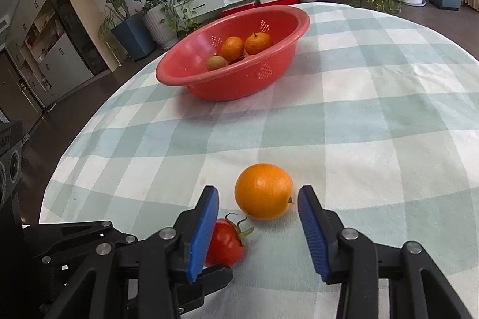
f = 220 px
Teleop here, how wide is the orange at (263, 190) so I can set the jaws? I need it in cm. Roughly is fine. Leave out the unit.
4
